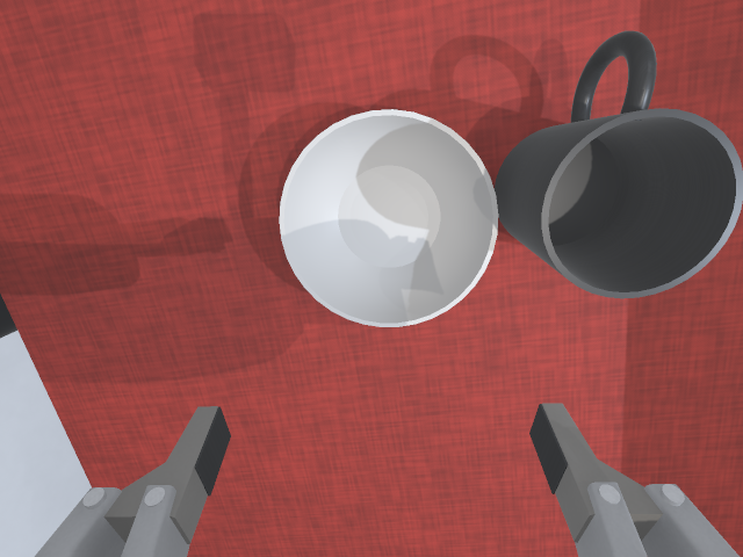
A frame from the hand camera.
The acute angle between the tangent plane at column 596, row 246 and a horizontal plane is 90 deg.
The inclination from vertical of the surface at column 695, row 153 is 0 deg.
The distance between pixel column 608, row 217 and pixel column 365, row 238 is 161 millimetres.
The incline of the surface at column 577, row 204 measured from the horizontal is 0 deg.
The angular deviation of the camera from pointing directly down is 19 deg.
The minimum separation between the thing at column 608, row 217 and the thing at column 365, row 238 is 6 millimetres.
